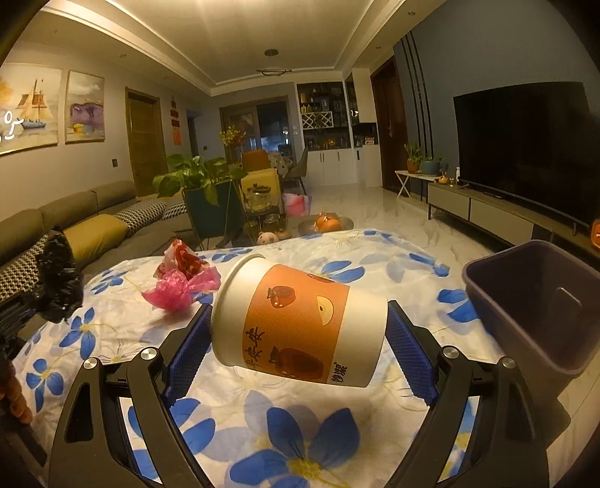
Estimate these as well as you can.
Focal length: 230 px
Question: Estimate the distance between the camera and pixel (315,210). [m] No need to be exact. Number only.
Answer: 3.0

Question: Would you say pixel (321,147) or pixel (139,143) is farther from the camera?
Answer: pixel (321,147)

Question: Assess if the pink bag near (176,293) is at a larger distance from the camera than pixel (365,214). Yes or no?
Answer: no

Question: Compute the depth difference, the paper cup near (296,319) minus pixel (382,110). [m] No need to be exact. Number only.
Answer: -3.4

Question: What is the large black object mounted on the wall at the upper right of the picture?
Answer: It is a large flat-screen television.

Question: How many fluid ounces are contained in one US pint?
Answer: 16 US fluid ounces

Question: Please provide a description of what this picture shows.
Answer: The picture shows a gripper in a living room above a surface covered with a blue-flowered white cloth, with a sofa on the left, household furnishings in the background and an open bin on the right.

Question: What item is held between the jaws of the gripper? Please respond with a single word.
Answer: Cup

